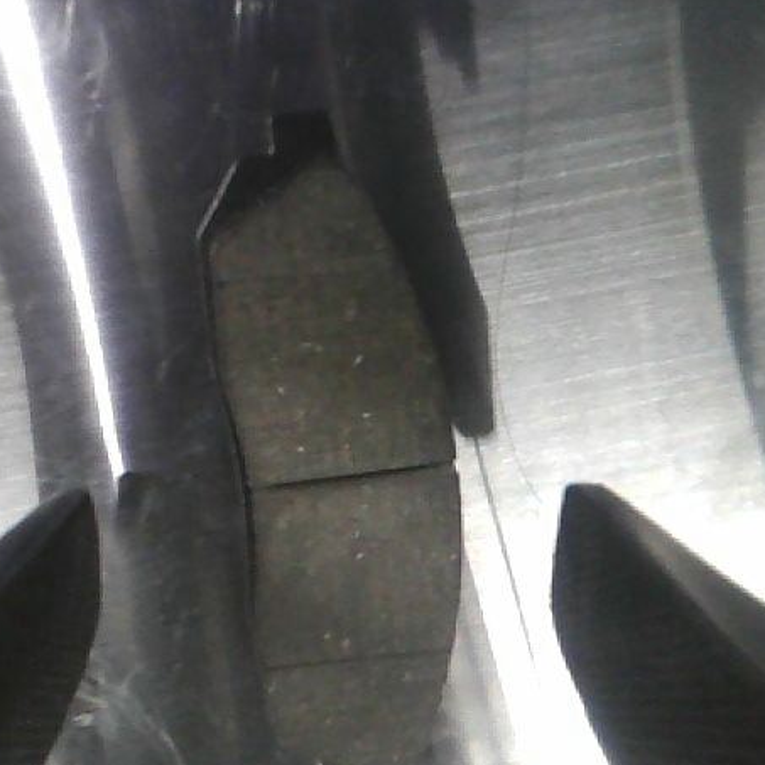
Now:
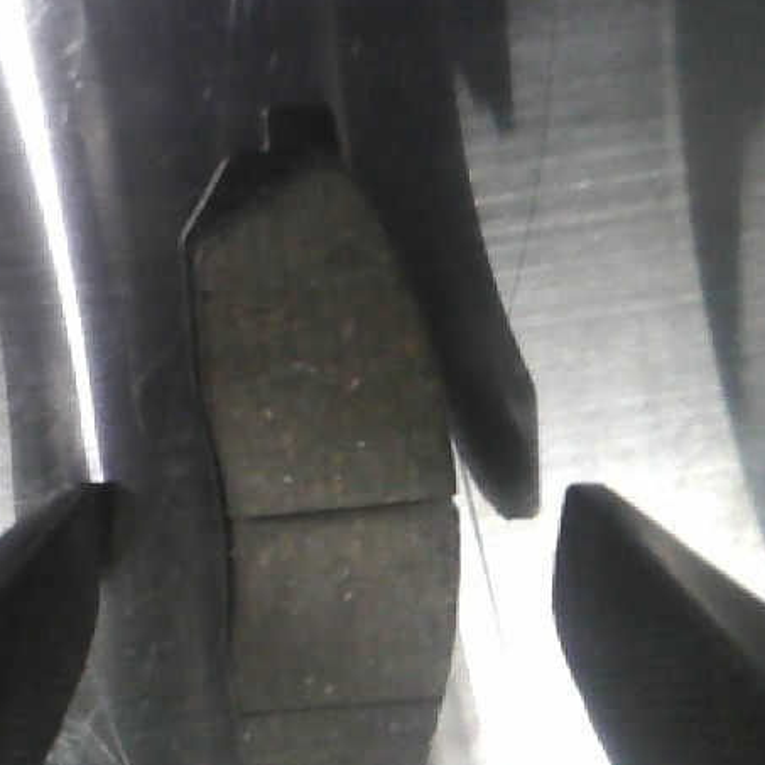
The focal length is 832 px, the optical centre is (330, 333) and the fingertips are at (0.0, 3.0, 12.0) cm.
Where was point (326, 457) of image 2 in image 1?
[335, 428]
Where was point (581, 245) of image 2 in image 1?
[562, 230]
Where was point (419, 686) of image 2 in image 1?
[429, 638]
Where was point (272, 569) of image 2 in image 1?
[290, 533]
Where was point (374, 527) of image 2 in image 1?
[381, 491]
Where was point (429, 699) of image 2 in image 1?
[439, 651]
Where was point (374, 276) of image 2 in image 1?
[372, 261]
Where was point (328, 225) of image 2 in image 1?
[329, 217]
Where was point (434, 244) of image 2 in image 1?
[426, 232]
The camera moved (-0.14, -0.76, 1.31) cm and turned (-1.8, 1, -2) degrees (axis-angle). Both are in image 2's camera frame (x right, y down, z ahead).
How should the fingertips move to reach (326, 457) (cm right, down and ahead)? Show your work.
Match in image 1: (335, 428)
Lens distortion: small
Without the rotation = (335, 428) rotated by (1.8, -1, 2) degrees = (318, 401)
Shift in y = 401 - 457 = -56 px
Pixels from centre = 401 - 333 = 68 px
Depth = (focal length × move down - pixels from centre × move ahead) / shift = (832 × (-0.76) - 68 × 1.31) / (-56) = (-632.32 - 89.08) / (-56) = -721.4 / (-56) = 12.9 cm
Right of the camera = (x - centre x) × depth / focal length = (326 - 330) × 12.9 / 832 = -0.1 cm
Down from the camera = (y - centre y) × depth / focal length = (457 - 333) × 12.9 / 832 = 1.9 cm
From the fingertips = (right, down, depth) - fingertips = (-0.1, 1.9, 12.9) - (0.0, 3.0, 12.0) = (-0.1, -1.1, 0.9) cm
Between the fingers? maybe
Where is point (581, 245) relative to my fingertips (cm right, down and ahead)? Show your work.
Match in image 1: (562, 230)
Lens distortion: small
Without the rotation = (562, 230) rotated by (1.8, -1, 2) degrees = (551, 212)
Shift in y = 212 - 245 = -33 px
Pixels from centre = 212 - 333 = -121 px
Depth = (focal length × move down - pixels from centre × move ahead) / shift = (832 × (-0.76) - (-121) × 1.31) / (-33) = (-632.32 - (-158.51)) / (-33) = -473.81 / (-33) = 14.4 cm
Right of the camera = (x - centre x) × depth / focal length = (581 - 330) × 14.4 / 832 = 4.3 cm
Down from the camera = (y - centre y) × depth / focal length = (245 - 333) × 14.4 / 832 = -1.5 cm
From the fingertips = (right, down, depth) - fingertips = (4.3, -1.5, 14.4) - (0.0, 3.0, 12.0) = (4.3, -4.5, 2.4) cm
Between the fingers? no
